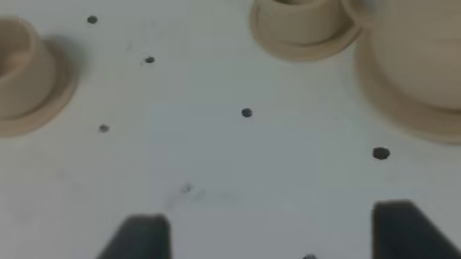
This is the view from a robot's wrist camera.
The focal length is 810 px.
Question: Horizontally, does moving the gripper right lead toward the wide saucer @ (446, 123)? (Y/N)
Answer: Y

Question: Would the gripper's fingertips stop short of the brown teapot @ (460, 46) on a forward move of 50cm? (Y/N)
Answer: N

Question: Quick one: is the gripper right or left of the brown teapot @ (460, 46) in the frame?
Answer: Left

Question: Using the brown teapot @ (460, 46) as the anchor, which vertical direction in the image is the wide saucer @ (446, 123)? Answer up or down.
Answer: Down

